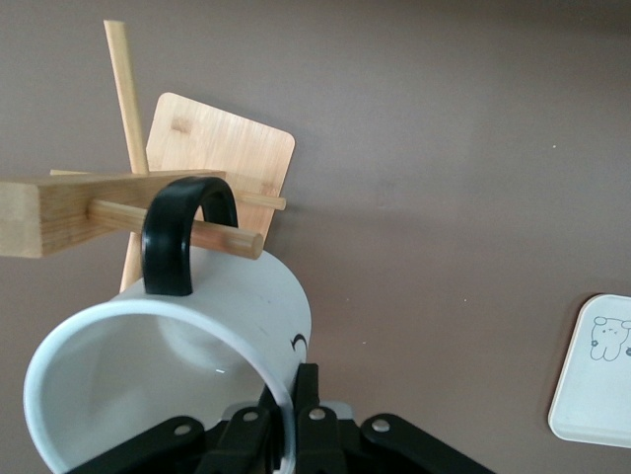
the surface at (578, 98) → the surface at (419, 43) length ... 206 millimeters
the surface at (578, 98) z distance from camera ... 457 millimeters
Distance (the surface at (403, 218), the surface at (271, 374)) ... 376 millimeters
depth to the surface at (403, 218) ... 473 millimeters
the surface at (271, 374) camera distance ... 124 millimeters
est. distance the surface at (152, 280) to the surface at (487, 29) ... 476 millimeters
